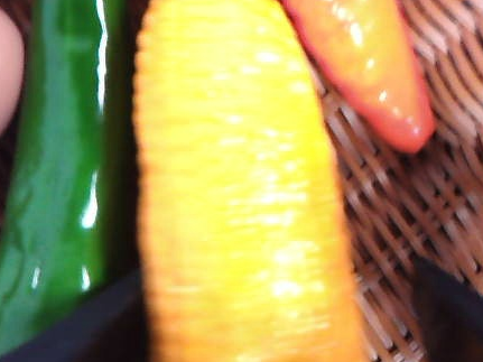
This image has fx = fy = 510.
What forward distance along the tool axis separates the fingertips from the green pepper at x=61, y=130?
Approx. 0.8 cm.

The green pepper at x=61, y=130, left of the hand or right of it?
Left.

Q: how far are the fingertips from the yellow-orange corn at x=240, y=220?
Approx. 3.1 cm.

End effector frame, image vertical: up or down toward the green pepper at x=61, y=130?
Up.

